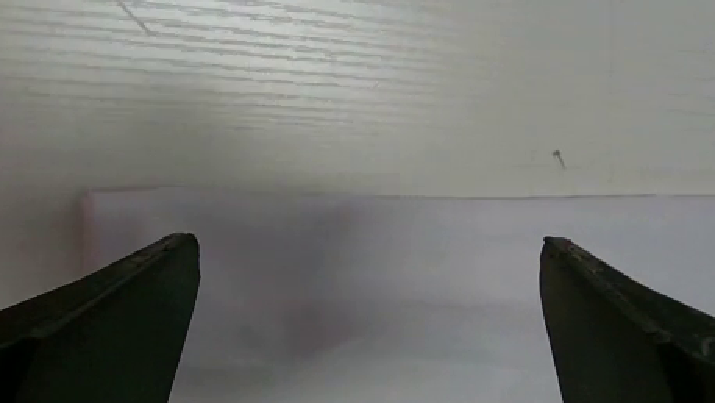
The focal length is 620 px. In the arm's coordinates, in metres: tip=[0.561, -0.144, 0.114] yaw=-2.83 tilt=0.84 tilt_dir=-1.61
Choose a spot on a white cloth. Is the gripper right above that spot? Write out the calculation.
White cloth: at (366, 394)
Spot straight below the gripper: (288, 199)
Gap right in the image ≈ 0.031 m
Gap up in the image ≈ -0.086 m
Image right, in the arm's axes = (cos(yaw), sin(yaw)) = (cos(-2.83), sin(-2.83)) = (-0.952, -0.307)
Image up, in the arm's axes = (-sin(yaw), cos(yaw)) = (0.307, -0.952)
Move = gap right * image right + gap up * image up = 0.031 * (-0.952, -0.307) + (-0.086) * (0.307, -0.952) = (-0.056, 0.072) m
Goal = tip + move = (0.561, -0.144) + (-0.056, 0.072) = (0.505, -0.072) m
Distance to move = sqrt((-0.056)^2 + 0.072^2) = 0.091 m
Lined up (within 0.02 m)? 0.091 >= 0.02, so no
